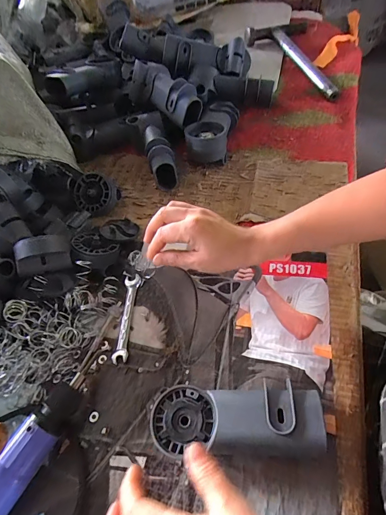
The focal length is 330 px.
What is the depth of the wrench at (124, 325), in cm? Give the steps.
Opposite edges: (137, 273), (122, 363)
True size across the line of sight ~ 11.4 cm
Size in the image = sqrt((137 - 122)**2 + (363 - 273)**2) = 91 px
Depth = focal length * true size / size in the image = 330 * 11.4 / 91 = 41.3 cm
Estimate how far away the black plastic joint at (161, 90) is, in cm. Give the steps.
Opposite edges: (131, 74), (201, 113)
True size across the line of sight ~ 13.5 cm
Size in the image = sqrt((201 - 131)**2 + (113 - 74)**2) = 80 px
Depth = focal length * true size / size in the image = 330 * 13.5 / 80 = 55.7 cm
